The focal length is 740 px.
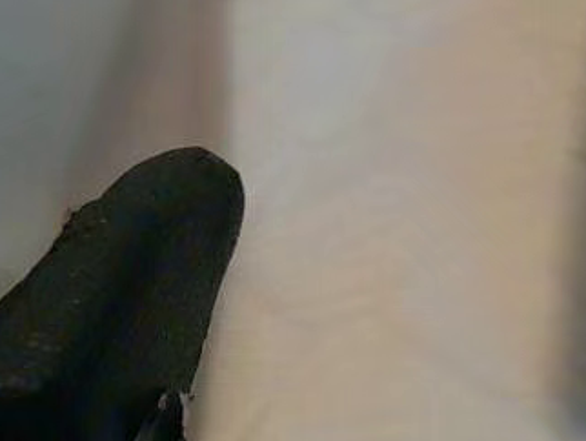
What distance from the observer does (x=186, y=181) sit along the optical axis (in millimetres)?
95

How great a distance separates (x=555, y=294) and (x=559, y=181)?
6.4cm

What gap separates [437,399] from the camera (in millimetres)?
321

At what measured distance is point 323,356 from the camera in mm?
355

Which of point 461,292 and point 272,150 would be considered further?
point 272,150

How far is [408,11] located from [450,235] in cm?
19.5

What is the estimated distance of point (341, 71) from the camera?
477 mm

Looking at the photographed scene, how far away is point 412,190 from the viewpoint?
0.395 metres

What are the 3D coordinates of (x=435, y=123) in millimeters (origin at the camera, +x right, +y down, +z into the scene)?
(82, -55, 418)

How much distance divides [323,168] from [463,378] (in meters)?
0.154

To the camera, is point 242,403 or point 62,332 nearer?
point 62,332

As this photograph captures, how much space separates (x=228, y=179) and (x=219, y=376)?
0.909 ft

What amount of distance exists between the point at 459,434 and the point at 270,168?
19.6cm

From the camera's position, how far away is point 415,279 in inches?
14.18

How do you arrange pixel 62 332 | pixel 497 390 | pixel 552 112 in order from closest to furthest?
pixel 62 332
pixel 497 390
pixel 552 112

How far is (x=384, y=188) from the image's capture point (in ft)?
1.322

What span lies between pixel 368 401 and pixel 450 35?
0.802 ft

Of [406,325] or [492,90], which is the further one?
[492,90]

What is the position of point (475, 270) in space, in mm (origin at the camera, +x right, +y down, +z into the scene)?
(87, 24, 350)

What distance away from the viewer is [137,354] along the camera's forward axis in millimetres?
75

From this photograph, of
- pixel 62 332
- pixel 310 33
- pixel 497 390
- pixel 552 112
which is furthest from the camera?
pixel 310 33

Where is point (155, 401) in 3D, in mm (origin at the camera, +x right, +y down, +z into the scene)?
(-13, 18, 80)

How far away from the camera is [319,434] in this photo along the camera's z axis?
0.333 metres
